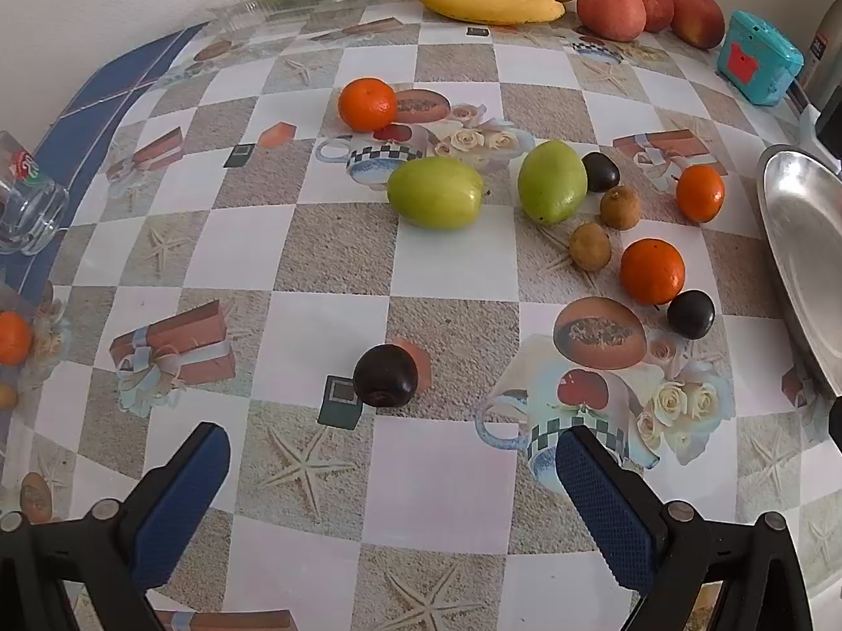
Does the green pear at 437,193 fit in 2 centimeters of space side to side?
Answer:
No
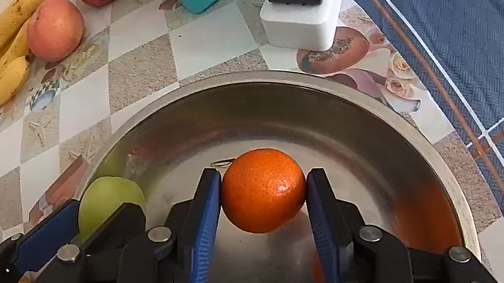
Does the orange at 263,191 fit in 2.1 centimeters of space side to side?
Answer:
No
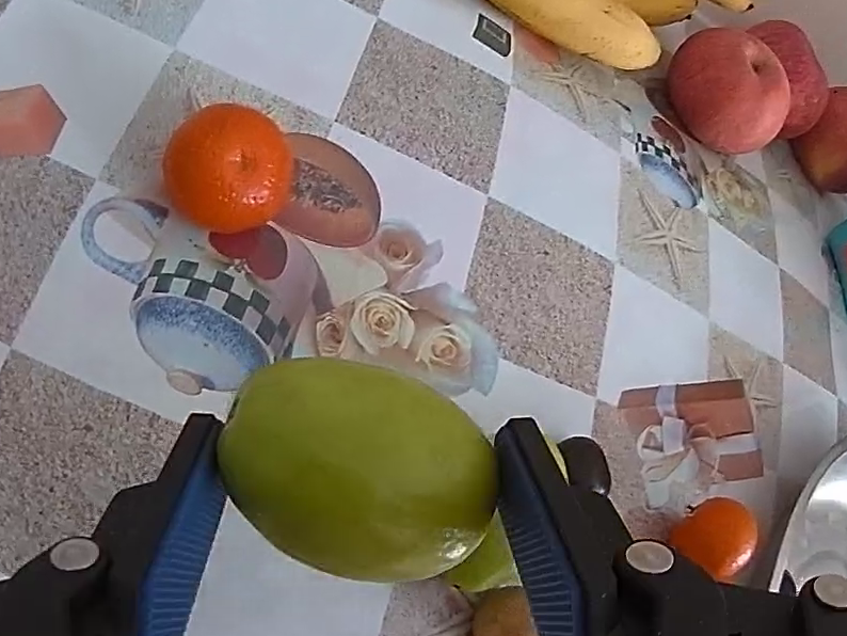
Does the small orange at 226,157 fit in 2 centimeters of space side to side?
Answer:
No
